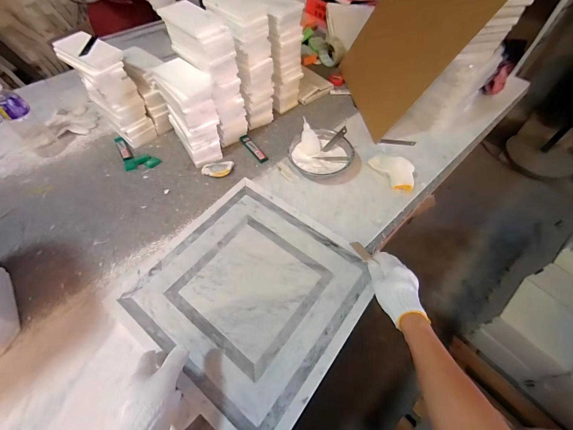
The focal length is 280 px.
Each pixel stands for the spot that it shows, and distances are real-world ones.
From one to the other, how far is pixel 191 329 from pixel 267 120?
620 mm

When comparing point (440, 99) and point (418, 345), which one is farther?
point (440, 99)

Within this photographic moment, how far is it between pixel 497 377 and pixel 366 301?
0.995 m

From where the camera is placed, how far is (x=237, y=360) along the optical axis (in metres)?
0.479

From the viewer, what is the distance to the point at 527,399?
40.28 inches

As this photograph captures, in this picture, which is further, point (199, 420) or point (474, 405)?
point (199, 420)

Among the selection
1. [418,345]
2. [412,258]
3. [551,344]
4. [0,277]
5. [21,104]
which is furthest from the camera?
[412,258]

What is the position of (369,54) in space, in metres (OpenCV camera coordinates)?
(0.260, -0.501, 0.884)

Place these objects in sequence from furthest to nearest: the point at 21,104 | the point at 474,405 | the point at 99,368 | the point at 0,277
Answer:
the point at 21,104 → the point at 0,277 → the point at 99,368 → the point at 474,405

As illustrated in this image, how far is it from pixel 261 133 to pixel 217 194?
255mm

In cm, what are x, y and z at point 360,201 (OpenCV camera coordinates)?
(17.7, -3.2, 68.2)

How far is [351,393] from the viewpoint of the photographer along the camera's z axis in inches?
44.69

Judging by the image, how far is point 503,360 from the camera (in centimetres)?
104.7

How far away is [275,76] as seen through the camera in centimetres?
79.3

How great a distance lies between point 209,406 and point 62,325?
317 mm

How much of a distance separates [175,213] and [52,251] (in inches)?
10.64

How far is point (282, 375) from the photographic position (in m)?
0.465

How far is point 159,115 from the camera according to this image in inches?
31.27

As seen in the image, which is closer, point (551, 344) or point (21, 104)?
point (21, 104)

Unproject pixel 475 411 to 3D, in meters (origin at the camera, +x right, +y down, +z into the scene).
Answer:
(0.214, 0.223, 0.321)

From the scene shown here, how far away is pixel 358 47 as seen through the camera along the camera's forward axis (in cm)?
93.1

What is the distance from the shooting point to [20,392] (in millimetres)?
464

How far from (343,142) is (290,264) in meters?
0.362
